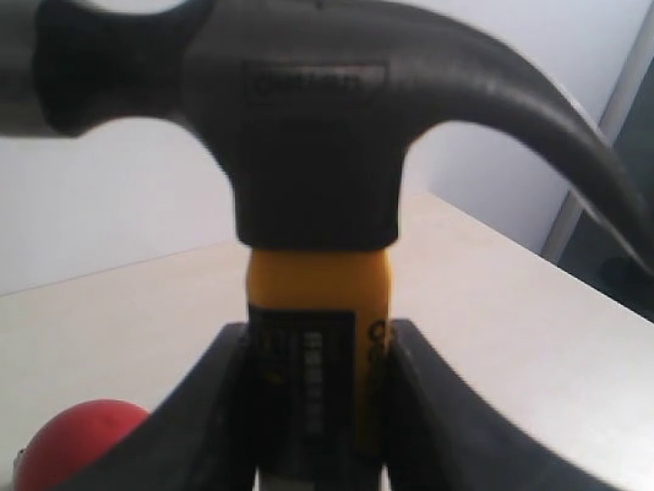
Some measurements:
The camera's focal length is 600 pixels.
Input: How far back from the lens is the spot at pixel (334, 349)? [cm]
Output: 9.9
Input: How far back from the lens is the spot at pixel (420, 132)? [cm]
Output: 8.6
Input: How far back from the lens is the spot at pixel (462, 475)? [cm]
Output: 6.9
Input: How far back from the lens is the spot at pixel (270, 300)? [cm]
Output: 9.6
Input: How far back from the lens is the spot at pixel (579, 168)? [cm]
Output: 9.3
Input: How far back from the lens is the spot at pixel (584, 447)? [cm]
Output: 55.0
